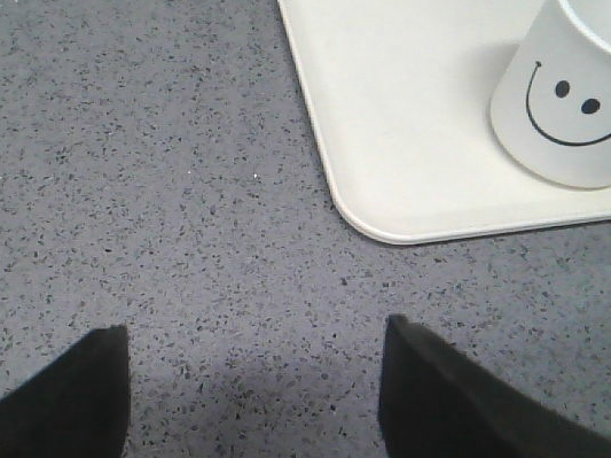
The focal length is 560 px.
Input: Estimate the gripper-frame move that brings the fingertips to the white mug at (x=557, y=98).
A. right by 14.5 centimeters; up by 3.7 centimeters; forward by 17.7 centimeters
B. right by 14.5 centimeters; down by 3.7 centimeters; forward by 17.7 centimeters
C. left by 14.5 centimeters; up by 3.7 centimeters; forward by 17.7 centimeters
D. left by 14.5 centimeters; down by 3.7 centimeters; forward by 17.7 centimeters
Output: A
